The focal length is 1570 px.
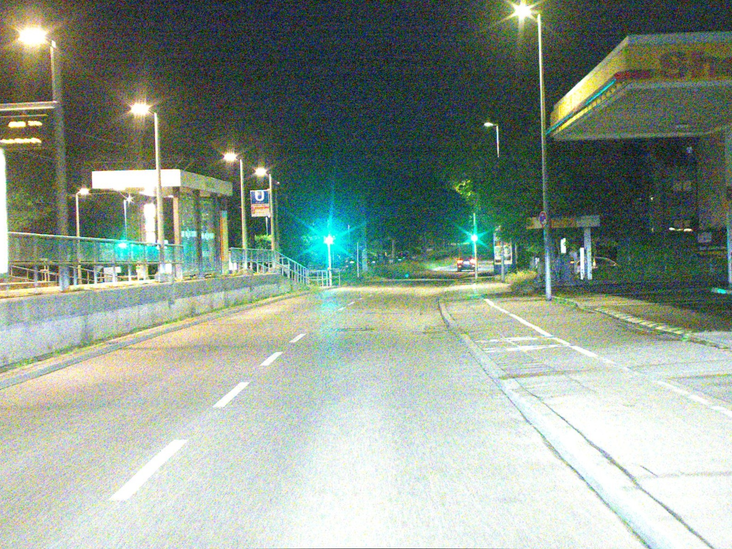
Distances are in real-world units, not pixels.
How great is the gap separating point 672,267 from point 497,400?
46.6 metres

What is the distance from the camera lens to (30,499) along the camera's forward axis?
10.1m

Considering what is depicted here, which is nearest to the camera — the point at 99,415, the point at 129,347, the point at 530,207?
the point at 99,415

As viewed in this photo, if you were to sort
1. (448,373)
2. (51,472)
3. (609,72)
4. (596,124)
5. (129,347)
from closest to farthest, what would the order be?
(51,472) → (448,373) → (129,347) → (609,72) → (596,124)

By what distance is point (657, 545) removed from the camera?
25.8 ft

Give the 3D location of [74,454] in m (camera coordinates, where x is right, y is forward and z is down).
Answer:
(-2.30, 12.40, 1.41)

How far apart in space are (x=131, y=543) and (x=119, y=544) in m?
0.07

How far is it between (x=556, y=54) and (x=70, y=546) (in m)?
36.1

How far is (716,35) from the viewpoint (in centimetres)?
3175

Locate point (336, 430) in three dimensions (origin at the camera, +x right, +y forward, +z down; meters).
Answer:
(-0.26, 13.84, 1.37)

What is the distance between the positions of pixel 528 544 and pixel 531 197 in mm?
53839

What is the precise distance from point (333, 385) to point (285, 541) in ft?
34.5

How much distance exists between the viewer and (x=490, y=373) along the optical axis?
66.2 feet

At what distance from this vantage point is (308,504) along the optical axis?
31.6 feet

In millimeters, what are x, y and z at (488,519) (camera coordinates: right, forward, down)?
(701, 8985, 1394)

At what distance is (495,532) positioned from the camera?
8703mm

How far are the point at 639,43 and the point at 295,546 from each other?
2531cm

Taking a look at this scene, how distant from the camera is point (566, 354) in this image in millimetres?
22157

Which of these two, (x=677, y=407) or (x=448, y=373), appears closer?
(x=677, y=407)

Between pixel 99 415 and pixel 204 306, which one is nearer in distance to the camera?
pixel 99 415

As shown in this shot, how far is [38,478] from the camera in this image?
436 inches

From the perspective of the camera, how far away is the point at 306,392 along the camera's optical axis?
17902 millimetres

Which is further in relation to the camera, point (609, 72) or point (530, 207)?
point (530, 207)
